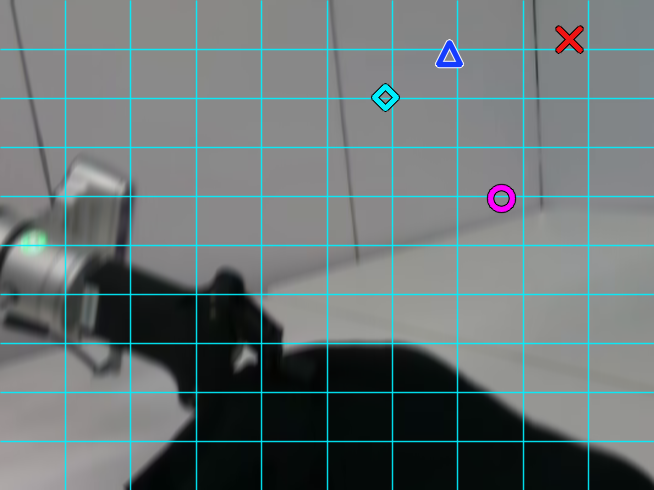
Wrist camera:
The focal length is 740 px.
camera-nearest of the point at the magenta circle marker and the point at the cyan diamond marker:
point at the cyan diamond marker
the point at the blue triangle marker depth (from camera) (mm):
1117
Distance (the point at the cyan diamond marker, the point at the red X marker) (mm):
334
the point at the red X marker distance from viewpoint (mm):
1174
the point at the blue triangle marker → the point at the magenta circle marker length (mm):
259
